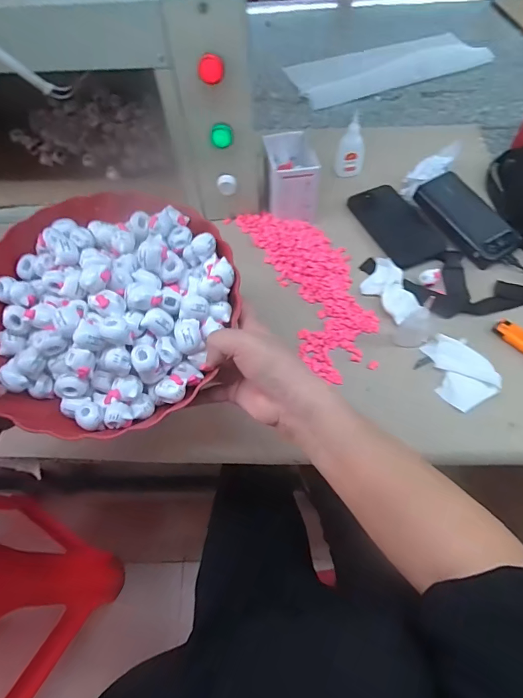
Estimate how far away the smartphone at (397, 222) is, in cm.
60.1
